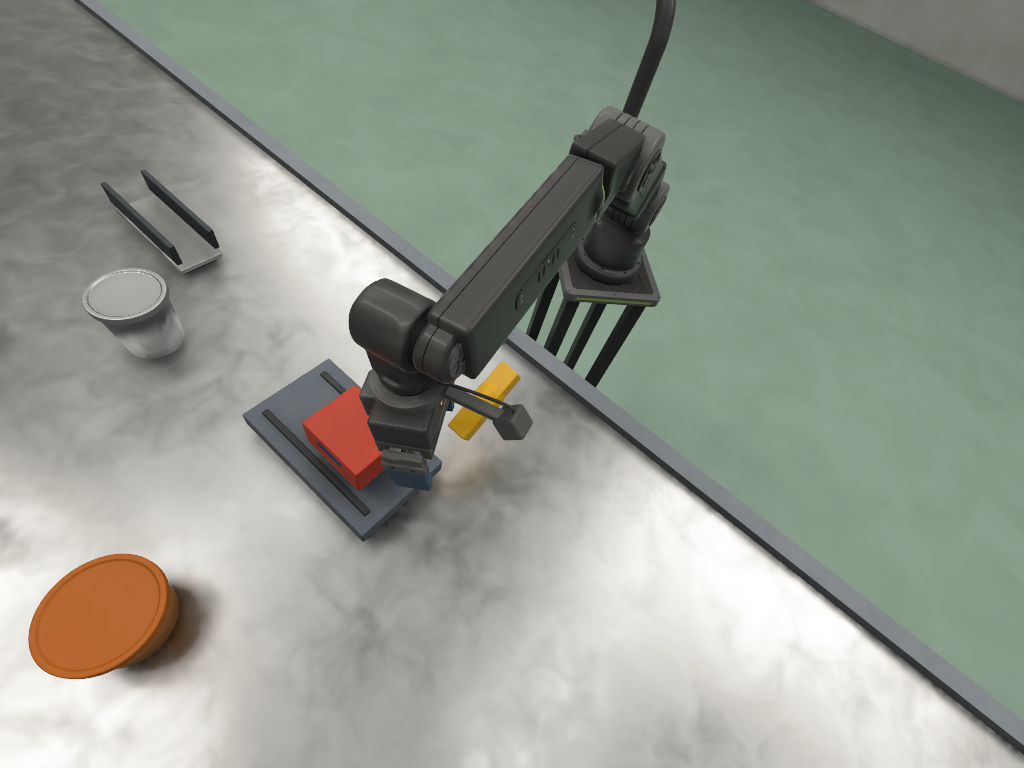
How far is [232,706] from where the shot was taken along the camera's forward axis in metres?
0.466

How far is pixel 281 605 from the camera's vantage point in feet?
1.705

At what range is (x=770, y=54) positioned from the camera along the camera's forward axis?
4.464 meters

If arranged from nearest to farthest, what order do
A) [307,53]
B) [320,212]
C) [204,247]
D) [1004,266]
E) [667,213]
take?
[204,247] → [320,212] → [667,213] → [307,53] → [1004,266]

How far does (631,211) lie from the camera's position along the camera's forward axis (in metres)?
0.665

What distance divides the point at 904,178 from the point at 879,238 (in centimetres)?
102.8

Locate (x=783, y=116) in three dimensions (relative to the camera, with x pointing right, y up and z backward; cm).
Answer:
(213.0, 209.8, -373.6)

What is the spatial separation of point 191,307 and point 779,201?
331.8 cm

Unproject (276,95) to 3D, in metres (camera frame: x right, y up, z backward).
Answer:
(-1.279, 1.567, -2.587)

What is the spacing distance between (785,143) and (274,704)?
4278 millimetres

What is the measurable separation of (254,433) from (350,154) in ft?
7.367

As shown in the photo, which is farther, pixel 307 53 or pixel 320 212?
pixel 307 53

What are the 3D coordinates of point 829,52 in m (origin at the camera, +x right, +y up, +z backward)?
(3.224, 3.366, -4.836)

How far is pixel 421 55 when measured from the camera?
314.9 centimetres

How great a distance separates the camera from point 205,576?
0.521m

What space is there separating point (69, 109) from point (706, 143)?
11.082ft

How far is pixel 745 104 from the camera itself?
3.722m

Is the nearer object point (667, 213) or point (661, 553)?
point (661, 553)

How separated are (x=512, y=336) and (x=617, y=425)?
0.218 metres

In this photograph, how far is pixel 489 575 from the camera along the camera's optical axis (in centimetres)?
57.8

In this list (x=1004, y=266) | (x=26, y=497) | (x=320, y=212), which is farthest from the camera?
(x=1004, y=266)

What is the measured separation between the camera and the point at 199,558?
1.736ft

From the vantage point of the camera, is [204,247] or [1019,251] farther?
[1019,251]
